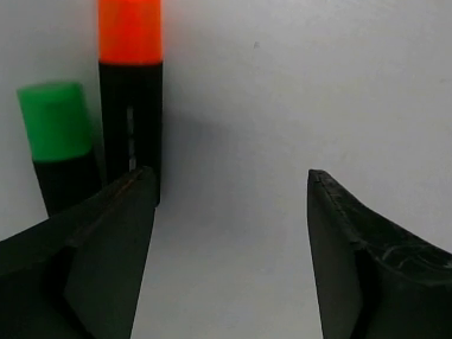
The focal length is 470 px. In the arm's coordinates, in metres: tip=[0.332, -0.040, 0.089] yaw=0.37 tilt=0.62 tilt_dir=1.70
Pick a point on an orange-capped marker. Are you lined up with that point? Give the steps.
Orange-capped marker: pixel (129, 75)
Going straight down, the gripper lands at: (209, 114)
Gap right in the picture ≈ -0.034 m
Gap up in the picture ≈ 0.023 m
Picture right, in the arm's axes = (cos(yaw), sin(yaw)) = (cos(0.37), sin(0.37)) = (0.932, 0.362)
Picture up, in the arm's axes = (-sin(yaw), cos(yaw)) = (-0.362, 0.932)
Move = gap right · picture right + gap up · picture up = -0.034 · (0.932, 0.362) + 0.023 · (-0.362, 0.932) = (-0.040, 0.009) m
New position = tip + move = (0.332, -0.040) + (-0.040, 0.009) = (0.292, -0.031) m
Distance to move = √((-0.040)² + 0.009²) = 0.041 m
Lined up (within 0.02 m)? 0.041 ≥ 0.02, so no
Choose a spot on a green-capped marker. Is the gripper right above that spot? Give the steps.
Green-capped marker: pixel (56, 128)
Going straight down, the gripper lands at: (209, 114)
Gap right in the picture ≈ -0.067 m
Gap up in the picture ≈ 0.000 m
Picture right, in the arm's axes = (cos(yaw), sin(yaw)) = (cos(0.37), sin(0.37)) = (0.932, 0.362)
Picture up, in the arm's axes = (-sin(yaw), cos(yaw)) = (-0.362, 0.932)
Move = gap right · picture right + gap up · picture up = -0.067 · (0.932, 0.362) + 0.000 · (-0.362, 0.932) = (-0.062, -0.024) m
New position = tip + move = (0.332, -0.040) + (-0.062, -0.024) = (0.270, -0.064) m
Distance to move = √((-0.062)² + (-0.024)²) = 0.066 m
Lined up (within 0.02 m)? 0.066 ≥ 0.02, so no
